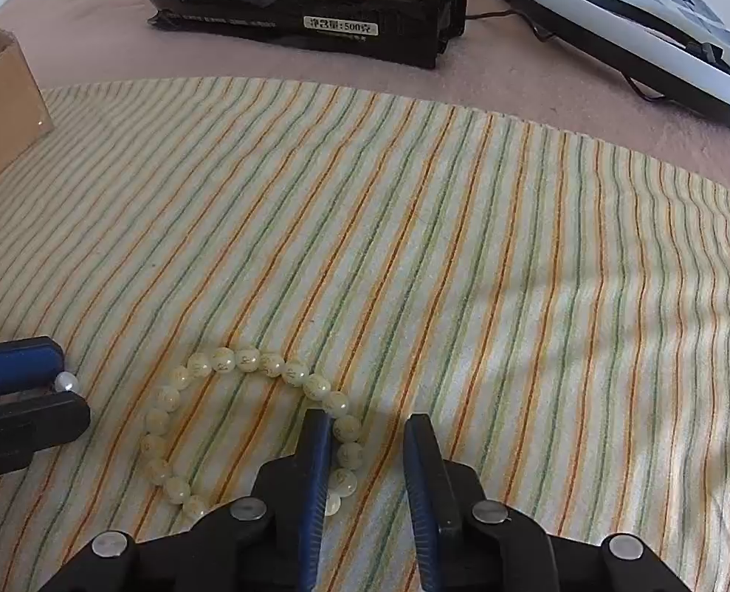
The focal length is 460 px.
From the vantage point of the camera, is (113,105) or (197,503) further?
(113,105)

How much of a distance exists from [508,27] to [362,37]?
0.12 m

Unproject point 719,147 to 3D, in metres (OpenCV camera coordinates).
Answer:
(0.228, -0.098, 0.215)

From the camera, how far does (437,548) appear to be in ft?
0.24

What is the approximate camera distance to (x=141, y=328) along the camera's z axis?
0.451ft

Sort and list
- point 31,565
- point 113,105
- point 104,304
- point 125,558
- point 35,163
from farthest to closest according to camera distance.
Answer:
point 113,105 > point 35,163 > point 104,304 > point 31,565 > point 125,558

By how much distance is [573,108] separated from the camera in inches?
8.65

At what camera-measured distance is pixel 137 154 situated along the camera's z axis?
0.612ft

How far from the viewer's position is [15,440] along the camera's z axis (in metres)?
0.09

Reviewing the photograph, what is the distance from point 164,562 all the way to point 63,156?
8.33 inches

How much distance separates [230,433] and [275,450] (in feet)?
0.05

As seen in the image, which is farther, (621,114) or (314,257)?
(621,114)

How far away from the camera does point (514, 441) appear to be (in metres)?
0.12

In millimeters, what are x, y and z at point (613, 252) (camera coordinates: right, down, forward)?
(96, -17, 157)

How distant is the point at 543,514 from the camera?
10.9cm

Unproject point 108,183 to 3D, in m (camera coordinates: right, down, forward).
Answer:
(-0.115, -0.051, 0.177)

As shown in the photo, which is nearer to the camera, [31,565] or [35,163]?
[31,565]

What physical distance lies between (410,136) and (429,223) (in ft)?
0.17

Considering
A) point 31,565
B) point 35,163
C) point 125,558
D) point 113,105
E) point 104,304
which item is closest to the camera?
point 125,558

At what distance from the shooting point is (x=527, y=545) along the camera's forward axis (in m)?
0.07

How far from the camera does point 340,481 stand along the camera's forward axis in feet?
0.37

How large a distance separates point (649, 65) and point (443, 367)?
241 mm

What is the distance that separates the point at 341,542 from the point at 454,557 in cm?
4.6
